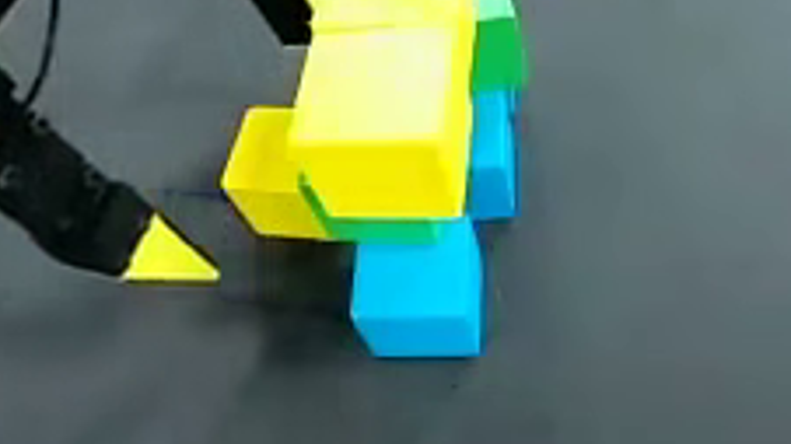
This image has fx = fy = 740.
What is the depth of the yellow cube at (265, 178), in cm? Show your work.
Physical size ~ 4.0 cm
Opposite edges: (246, 115), (283, 235)
Size in pixels = sqrt((283 - 246)**2 + (235 - 115)**2) = 126 px
Depth = focal length * physical size / size in pixels = 740 * 4.0 / 126 = 23.5 cm
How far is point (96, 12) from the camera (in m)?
0.32
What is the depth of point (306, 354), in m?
0.22
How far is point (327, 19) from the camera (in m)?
0.16
